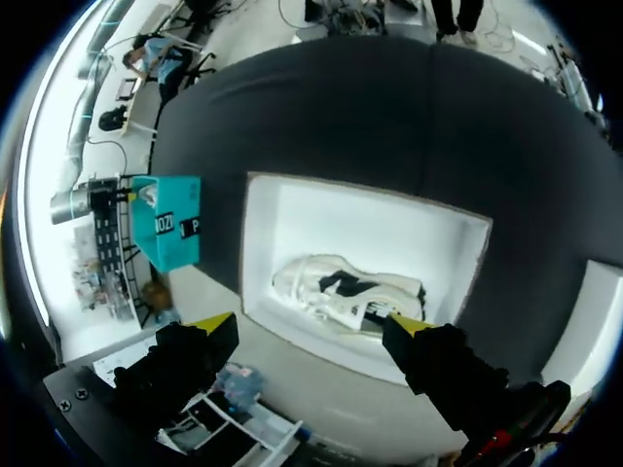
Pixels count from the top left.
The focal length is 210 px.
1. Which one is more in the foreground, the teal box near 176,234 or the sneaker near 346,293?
Going with the sneaker.
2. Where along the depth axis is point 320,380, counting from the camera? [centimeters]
149.7cm or so.
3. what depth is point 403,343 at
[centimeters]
Depth: 8.6cm.
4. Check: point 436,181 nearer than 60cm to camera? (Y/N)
Y.
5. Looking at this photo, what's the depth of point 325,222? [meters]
0.387m or so.
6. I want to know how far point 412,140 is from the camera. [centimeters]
The depth is 28.8cm.
